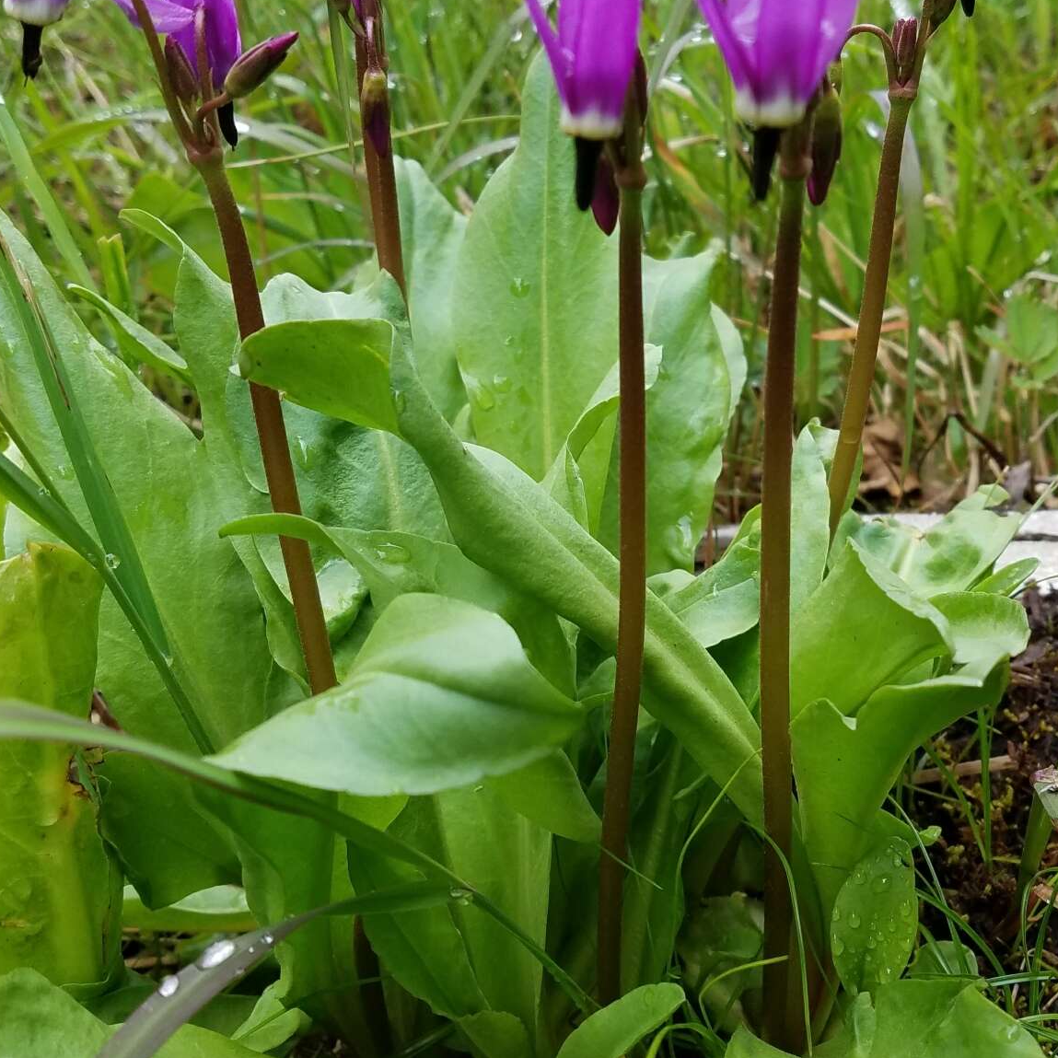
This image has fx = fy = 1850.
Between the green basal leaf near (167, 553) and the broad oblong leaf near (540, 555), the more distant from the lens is the green basal leaf.
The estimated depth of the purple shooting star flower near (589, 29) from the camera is 14 cm.
